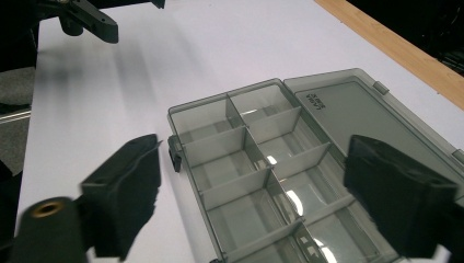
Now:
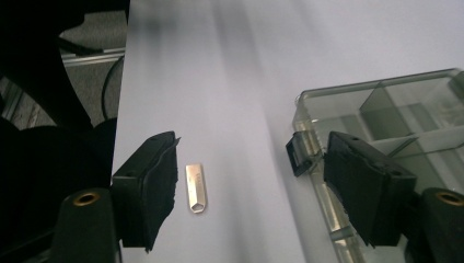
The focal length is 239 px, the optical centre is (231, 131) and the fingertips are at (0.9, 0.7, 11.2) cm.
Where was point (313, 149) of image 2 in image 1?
[178, 147]
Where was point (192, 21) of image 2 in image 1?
[96, 68]
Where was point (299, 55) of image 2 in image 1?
[184, 83]
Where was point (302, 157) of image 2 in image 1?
[174, 154]
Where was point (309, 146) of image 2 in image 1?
[175, 145]
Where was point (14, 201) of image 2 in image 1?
out of view
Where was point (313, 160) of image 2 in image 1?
[180, 155]
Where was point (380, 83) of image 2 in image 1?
[227, 95]
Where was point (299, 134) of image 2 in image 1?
[171, 138]
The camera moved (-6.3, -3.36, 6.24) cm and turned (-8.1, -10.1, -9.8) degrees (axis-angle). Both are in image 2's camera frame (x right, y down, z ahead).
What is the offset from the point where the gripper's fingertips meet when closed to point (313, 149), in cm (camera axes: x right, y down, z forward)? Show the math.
Match in image 1: (178, 147)
Lens distortion: small
With the camera's turn undone = (178, 147) rotated by (8.1, 10.1, 9.8) degrees = (222, 108)
Disparity in x = 222 - 313 = -91 px
Pixels from centre = 222 - 231 = -9 px
Depth = (focal length × move right - pixels from centre × move ahead) / disparity = (239 × (-6.3) - (-9) × 6.24) / (-91) = (-1505.7 - (-56.16)) / (-91) = -1449.54 / (-91) = 15.9 cm
Right of the camera = (x - centre x) × depth / focal length = (313 - 231) × 15.9 / 239 = 5.5 cm
Down from the camera = (y - centre y) × depth / focal length = (149 - 131) × 15.9 / 239 = 1.2 cm
From the fingertips = (right, down, depth) - fingertips = (5.5, 1.2, 15.9) - (0.9, 0.7, 11.2) = (4.6, 0.5, 4.7) cm
Would closing now pinch that exact spot? no
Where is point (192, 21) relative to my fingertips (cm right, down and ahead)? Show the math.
Match in image 1: (96, 68)
Lens distortion: small
With the camera's turn undone = (96, 68) rotated by (8.1, 10.1, 9.8) degrees = (156, 18)
Disparity in x = 156 - 192 = -36 px
Pixels from centre = 156 - 231 = -75 px
Depth = (focal length × move right - pixels from centre × move ahead) / disparity = (239 × (-6.3) - (-75) × 6.24) / (-36) = (-1505.7 - (-468)) / (-36) = -1037.7 / (-36) = 28.8 cm
Right of the camera = (x - centre x) × depth / focal length = (192 - 231) × 28.8 / 239 = -4.7 cm
Down from the camera = (y - centre y) × depth / focal length = (21 - 131) × 28.8 / 239 = -13.3 cm
From the fingertips = (right, down, depth) - fingertips = (-4.7, -13.3, 28.8) - (0.9, 0.7, 11.2) = (-5.6, -14.0, 17.6) cm
Would closing now pinch that exact spot? no
